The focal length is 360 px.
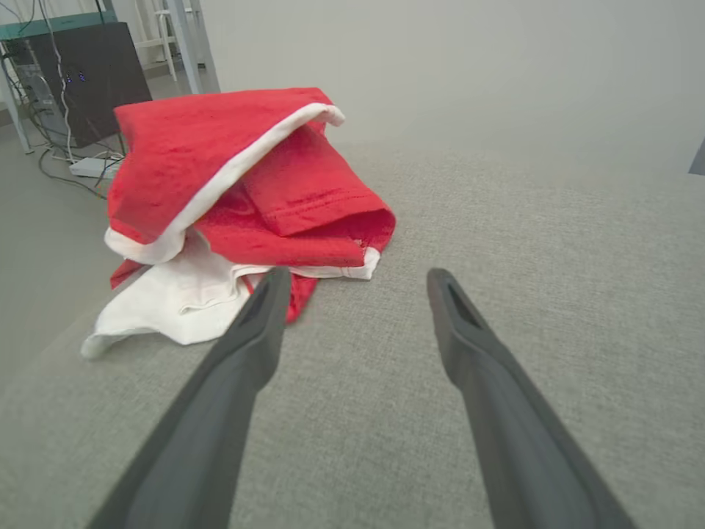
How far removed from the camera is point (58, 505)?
6.55 inches

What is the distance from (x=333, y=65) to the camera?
735 mm

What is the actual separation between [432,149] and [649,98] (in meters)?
0.429

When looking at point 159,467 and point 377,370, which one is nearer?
point 159,467

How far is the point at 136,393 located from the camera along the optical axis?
0.205 metres

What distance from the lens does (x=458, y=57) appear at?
0.630m

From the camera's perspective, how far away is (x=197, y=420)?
2.57 inches

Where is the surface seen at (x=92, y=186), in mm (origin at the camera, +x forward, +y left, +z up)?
(1684, 1209, 362)

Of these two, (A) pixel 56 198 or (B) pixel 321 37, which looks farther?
(A) pixel 56 198

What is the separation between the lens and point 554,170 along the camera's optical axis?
363 millimetres

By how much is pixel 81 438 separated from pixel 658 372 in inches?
11.72

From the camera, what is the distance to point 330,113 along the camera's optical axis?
0.234m

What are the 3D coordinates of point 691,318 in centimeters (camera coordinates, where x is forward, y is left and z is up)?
(19.0, -19.3, -3.1)

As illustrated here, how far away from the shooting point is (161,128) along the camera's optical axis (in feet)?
0.761

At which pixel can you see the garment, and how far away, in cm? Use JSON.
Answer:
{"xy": [246, 191], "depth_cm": 24.4}

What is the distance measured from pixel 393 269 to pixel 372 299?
3.2 centimetres

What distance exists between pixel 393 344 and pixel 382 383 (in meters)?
0.025

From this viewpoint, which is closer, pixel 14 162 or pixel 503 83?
pixel 503 83
